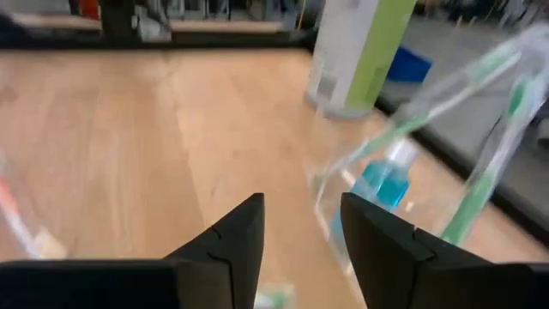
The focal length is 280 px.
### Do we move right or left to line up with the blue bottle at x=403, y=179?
Right

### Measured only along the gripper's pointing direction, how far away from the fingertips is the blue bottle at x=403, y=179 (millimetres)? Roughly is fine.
98 millimetres

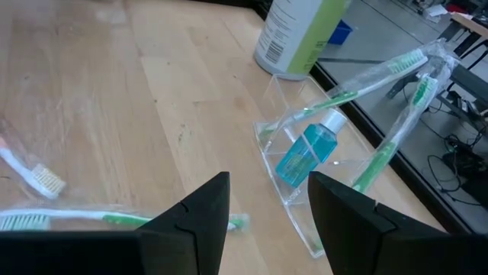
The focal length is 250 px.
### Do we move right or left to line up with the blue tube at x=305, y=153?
Right

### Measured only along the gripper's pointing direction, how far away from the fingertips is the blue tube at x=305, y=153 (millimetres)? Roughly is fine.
139 millimetres

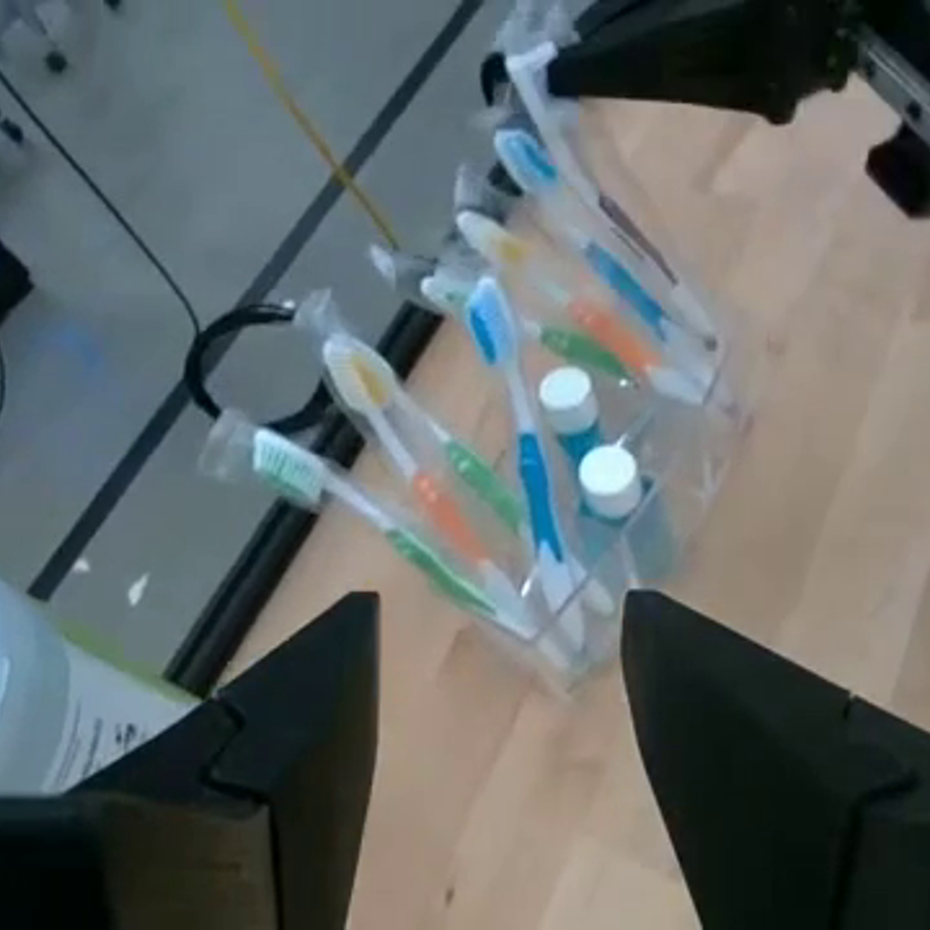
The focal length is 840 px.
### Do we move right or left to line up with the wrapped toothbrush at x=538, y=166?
Right

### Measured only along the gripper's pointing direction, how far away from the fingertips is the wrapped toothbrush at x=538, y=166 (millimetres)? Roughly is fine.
267 millimetres

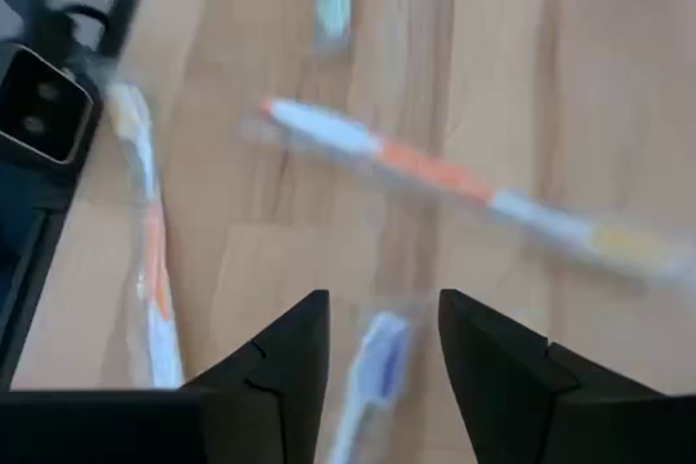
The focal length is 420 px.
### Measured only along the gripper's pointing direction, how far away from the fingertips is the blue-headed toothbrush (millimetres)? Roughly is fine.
35 millimetres

